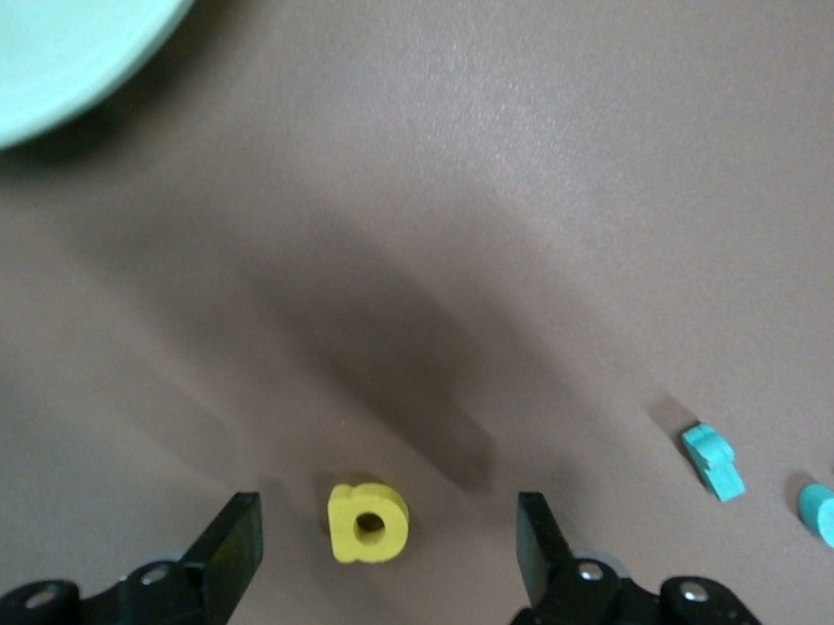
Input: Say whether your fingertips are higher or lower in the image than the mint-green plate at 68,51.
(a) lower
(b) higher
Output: a
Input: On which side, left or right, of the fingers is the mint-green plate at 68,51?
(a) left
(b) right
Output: a
